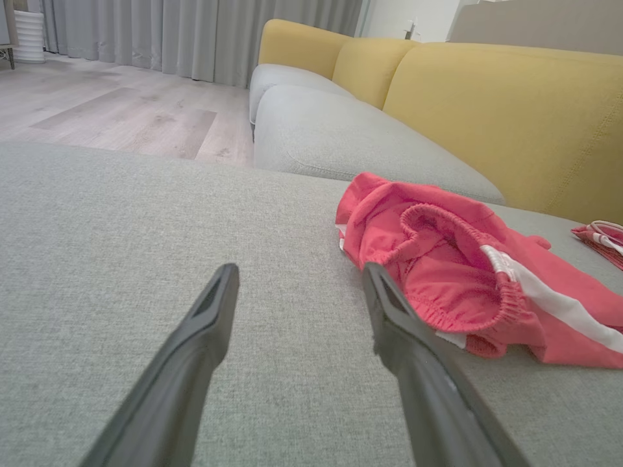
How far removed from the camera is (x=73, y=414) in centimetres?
13.0

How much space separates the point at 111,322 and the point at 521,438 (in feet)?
0.781

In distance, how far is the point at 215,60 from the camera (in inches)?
128.01

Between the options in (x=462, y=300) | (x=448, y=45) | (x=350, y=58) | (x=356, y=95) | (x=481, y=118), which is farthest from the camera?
(x=350, y=58)

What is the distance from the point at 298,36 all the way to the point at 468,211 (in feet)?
9.046

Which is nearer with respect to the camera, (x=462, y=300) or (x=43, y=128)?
(x=462, y=300)

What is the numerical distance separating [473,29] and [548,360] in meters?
1.809

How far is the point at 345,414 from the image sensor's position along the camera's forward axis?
160 millimetres

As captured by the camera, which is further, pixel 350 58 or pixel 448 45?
pixel 350 58

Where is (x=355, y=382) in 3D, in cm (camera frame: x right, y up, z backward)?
(2.5, -8.4, -17.6)

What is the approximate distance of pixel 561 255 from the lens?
38.6 centimetres

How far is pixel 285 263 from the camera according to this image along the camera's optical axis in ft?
0.804

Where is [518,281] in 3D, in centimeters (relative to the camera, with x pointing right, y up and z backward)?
(12.2, -2.8, -18.9)

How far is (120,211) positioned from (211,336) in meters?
0.231

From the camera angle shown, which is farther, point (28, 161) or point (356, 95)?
point (356, 95)

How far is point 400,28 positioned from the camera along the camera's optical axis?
91.39 inches

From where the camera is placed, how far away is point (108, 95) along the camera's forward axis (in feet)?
6.602

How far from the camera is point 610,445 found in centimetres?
18.3

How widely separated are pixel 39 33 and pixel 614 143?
348.2 cm

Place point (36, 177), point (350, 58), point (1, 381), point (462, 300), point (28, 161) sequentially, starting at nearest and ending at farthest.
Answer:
point (1, 381)
point (462, 300)
point (36, 177)
point (28, 161)
point (350, 58)

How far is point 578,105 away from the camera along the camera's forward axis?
0.692 m

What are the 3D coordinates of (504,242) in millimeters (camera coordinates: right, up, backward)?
(143, -7, -240)

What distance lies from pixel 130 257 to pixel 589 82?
921mm
